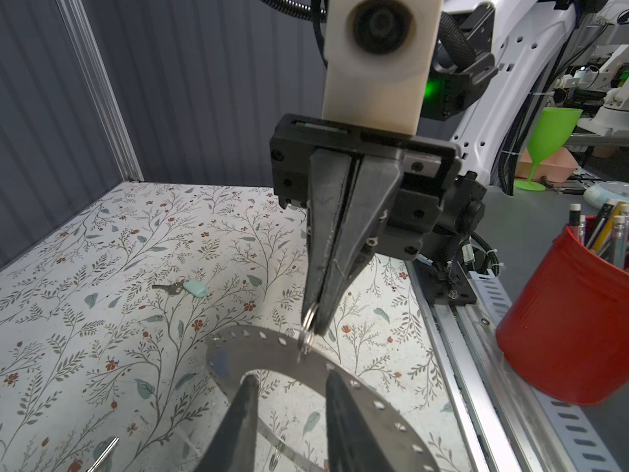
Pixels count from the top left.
From the lens, the mint-tagged key near (197, 288) is about 41 cm away.
Of the spot at (30, 311) and the spot at (191, 26), the one farther from the camera is the spot at (191, 26).
Seen from the camera, the spot at (343, 422) lies at a depth of 7 cm.
The camera is separated from the spot at (475, 415) by 30 cm.
Comparing how far the spot at (354, 58) and the spot at (89, 334) are from the camera, the farther is the spot at (89, 334).
